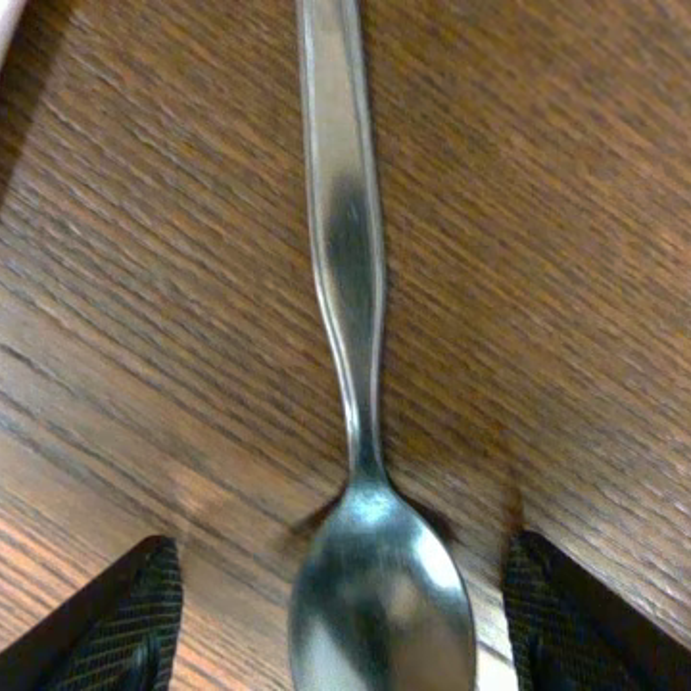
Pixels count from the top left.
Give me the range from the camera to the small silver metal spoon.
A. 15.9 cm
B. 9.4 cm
B. 9.4 cm
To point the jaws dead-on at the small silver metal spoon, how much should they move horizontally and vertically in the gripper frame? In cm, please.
right by 0.6 cm, then down by 0.6 cm
